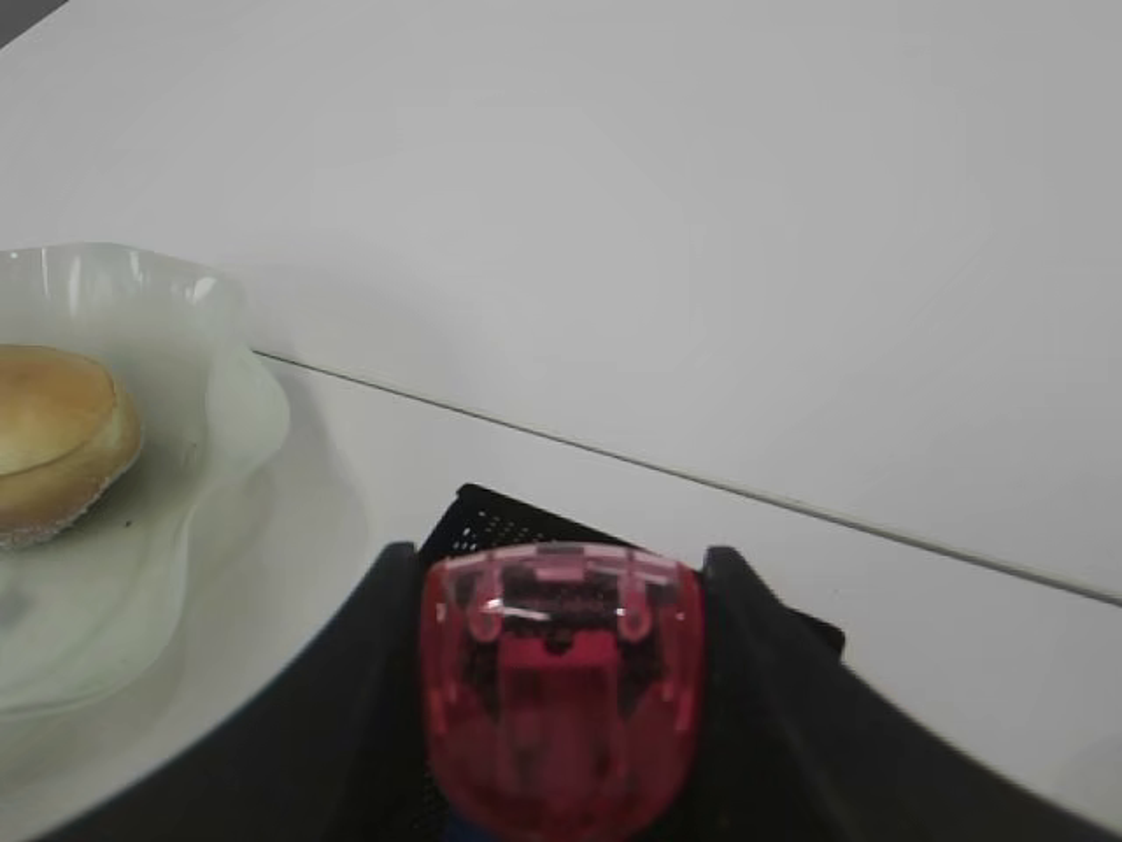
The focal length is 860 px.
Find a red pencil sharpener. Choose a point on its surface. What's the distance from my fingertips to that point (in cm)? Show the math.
Where the fingertips would meet: at (555, 568), depth ~ 12.1 cm
Red pencil sharpener: at (563, 649), depth ~ 9.6 cm
Ahead = object depth - fingertip depth = 9.6 - 12.1 = -2.5 cm
Right of the fingertips ~ 0.1 cm
Down from the fingertips ~ 0.4 cm
Total distance = sqrt(ahead**2 + right**2 + down**2) = sqrt((-2.5)**2 + 0.1**2 + 0.4**2) = 2.5 cm
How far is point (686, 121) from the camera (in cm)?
40.6
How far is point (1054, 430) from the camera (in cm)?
26.5
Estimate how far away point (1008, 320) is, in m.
0.296
